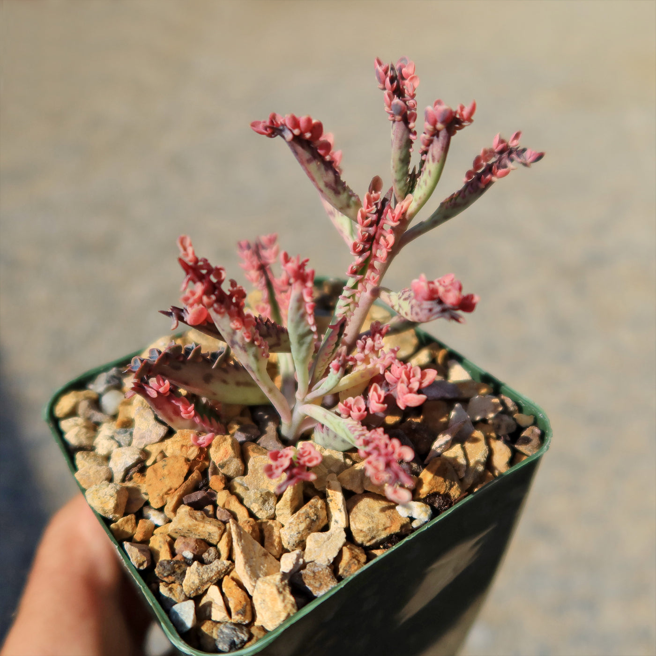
Q1. Depth of the tan gravel stone at [250, 557] from the viewer? Round it. Don't use digits.
A1. Nineteen centimetres.

Q2. What's the z-distance of point [349, 490] from the camera? Round it. Don't use digits.
A2. Twenty centimetres.

Q3. How far into the scene is point [347, 304], counting from the camera? Round it. Don't use digits.
A3. Nineteen centimetres.

Q4. Check whether the distance from the camera to point [411, 417] exceeds 10 centimetres. Reply YES or NO.
A4. YES.

Q5. Camera distance of point [207, 362]? Round it. Don't use digits.
A5. Twenty centimetres.

